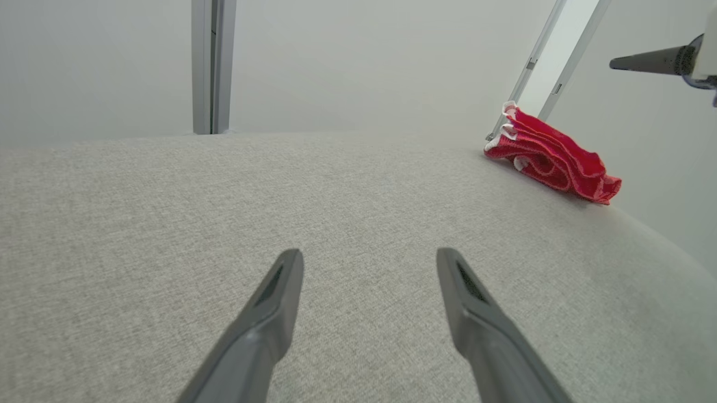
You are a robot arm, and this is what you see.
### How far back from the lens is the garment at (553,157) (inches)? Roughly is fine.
About 16in from the camera.

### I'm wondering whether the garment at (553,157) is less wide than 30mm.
Nope

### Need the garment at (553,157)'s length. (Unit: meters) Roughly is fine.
It comes to about 0.18m.

